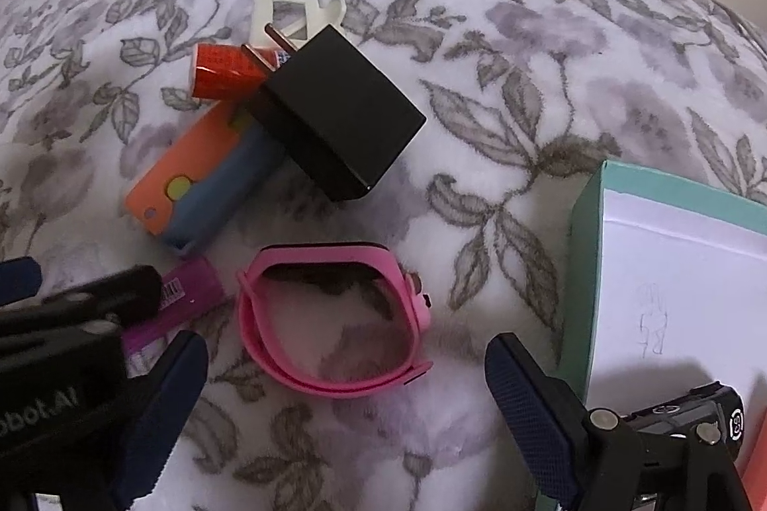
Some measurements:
Looking at the pink wristband located at (261, 340), how wide is it?

0.059 m

Checking: how far is the pink wristband located at (261, 340) from my camera right now?

0.123 m

